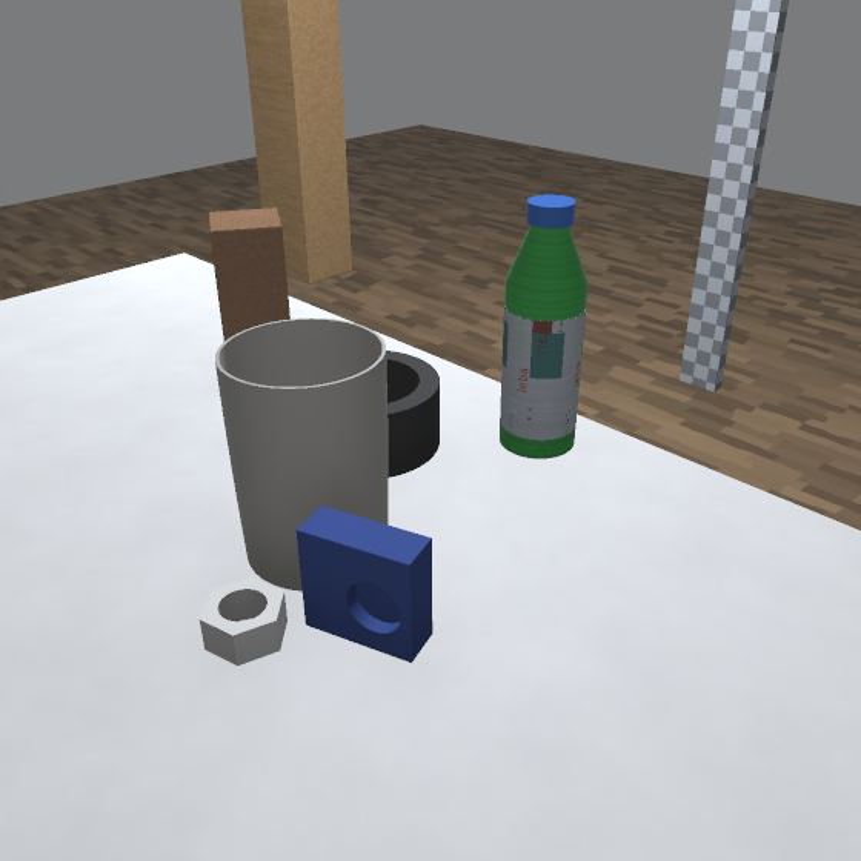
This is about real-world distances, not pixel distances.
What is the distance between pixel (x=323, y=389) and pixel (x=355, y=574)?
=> 9.0 cm
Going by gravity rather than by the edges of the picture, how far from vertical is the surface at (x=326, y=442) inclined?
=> 1 deg
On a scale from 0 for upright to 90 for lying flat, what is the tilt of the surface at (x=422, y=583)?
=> 0 deg
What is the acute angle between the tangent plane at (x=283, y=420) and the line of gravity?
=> 0 deg
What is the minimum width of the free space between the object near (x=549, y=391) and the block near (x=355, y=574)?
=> 18.5 cm
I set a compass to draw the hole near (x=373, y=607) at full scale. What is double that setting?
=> 3.1 cm
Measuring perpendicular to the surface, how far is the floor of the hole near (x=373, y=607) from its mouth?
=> 0.8 cm
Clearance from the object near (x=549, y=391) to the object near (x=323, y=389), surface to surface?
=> 11.8 cm
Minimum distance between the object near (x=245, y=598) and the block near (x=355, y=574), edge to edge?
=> 1.0 cm
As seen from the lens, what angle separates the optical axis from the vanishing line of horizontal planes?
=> 30 deg
